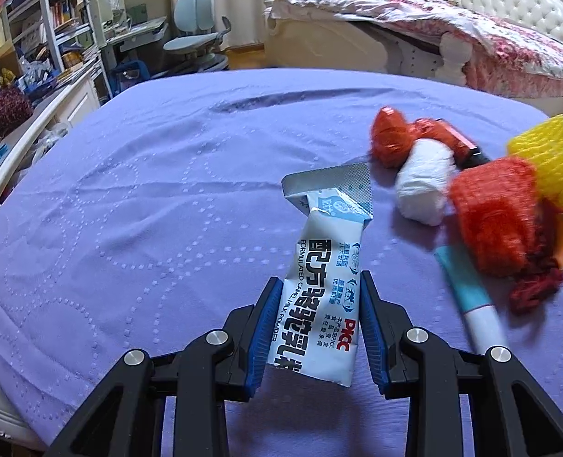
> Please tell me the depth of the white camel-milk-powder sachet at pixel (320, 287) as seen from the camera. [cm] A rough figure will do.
10
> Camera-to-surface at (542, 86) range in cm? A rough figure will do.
71
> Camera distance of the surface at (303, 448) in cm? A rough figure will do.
10
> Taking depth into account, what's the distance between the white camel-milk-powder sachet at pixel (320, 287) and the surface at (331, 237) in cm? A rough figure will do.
2
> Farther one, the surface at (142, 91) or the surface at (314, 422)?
surface at (142, 91)
